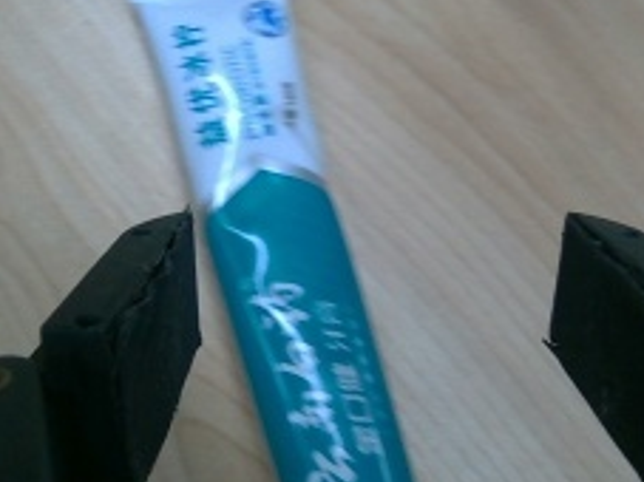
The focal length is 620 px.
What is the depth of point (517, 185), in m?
0.187
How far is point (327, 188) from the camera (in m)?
0.177
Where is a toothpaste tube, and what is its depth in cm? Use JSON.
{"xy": [214, 12], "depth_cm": 17.1}
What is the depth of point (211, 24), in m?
0.170
